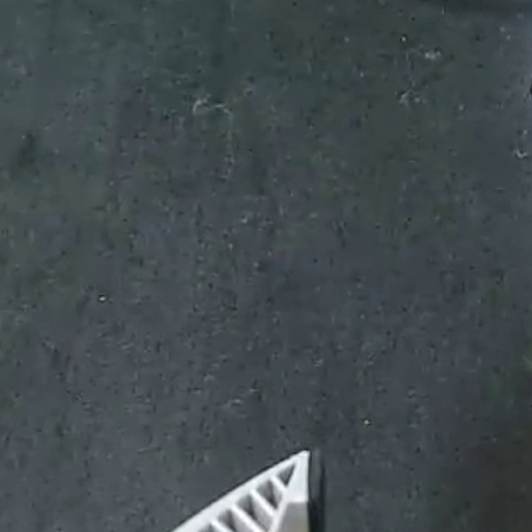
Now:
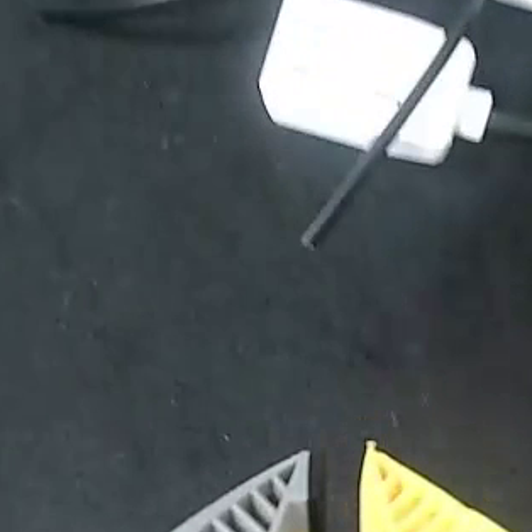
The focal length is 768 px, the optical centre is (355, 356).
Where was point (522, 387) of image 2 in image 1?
out of view
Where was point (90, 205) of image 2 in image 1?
[303, 136]
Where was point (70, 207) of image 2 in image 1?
[281, 132]
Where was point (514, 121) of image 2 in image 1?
out of view
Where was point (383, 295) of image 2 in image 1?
out of view
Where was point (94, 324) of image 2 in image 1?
[262, 254]
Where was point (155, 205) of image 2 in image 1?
[371, 154]
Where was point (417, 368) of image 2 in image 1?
out of view
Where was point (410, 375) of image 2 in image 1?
out of view
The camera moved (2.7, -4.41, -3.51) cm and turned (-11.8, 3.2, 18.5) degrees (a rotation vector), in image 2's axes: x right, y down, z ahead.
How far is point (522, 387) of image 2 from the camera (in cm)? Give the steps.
Same point in image 1: out of view, so can't triangulate
Depth ≈ 20.3 cm
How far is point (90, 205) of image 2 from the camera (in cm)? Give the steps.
Same point in image 1: (303, 136)
Lens distortion: small
With the camera's turn undone = (303, 136) rotated by (11.8, -3.2, -18.5) degrees = (154, -10)
Parallax in y = -10 - 205 = -215 px
Pixels from centre = -10 - 356 = -366 px
Depth = (focal length * move down - pixels from centre * move ahead) / parallax = (768 * (-4.41) - (-366) * (-3.51)) / (-215) = (-3386.88 - 1284.66) / (-215) = -4671.54 / (-215) = 21.7 cm
